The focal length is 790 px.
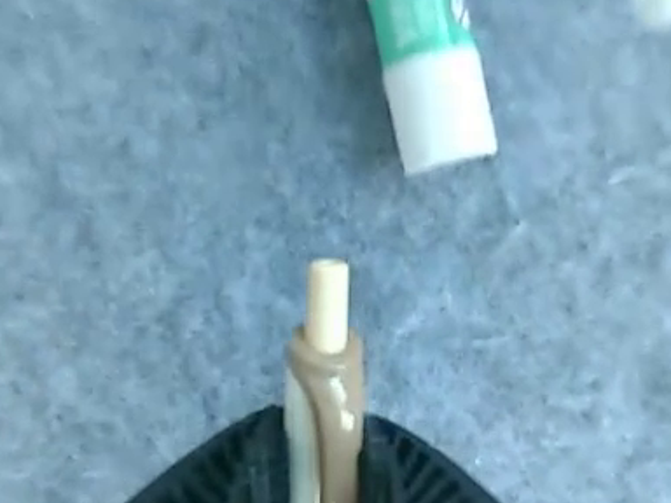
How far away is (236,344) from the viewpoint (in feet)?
0.60

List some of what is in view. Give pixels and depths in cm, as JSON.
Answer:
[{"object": "tabletop", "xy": [51, 182], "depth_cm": 18.4}, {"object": "pen", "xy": [322, 365], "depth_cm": 11.5}]

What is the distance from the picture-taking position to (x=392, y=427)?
125 millimetres

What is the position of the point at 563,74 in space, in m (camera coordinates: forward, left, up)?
(0.180, -0.052, 0.040)

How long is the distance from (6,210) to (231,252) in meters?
0.05

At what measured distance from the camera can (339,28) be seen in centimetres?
18.1

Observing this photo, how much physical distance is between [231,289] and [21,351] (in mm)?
51

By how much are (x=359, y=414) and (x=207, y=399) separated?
0.07m

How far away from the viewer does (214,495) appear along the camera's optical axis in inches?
4.13

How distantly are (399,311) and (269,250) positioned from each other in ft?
0.11

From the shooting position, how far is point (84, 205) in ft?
0.60

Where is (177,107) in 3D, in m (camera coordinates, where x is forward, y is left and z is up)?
(0.183, 0.036, 0.033)

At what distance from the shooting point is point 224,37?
18.2 cm

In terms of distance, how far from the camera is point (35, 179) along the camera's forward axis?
18.4 centimetres

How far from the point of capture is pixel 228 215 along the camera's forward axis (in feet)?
0.60
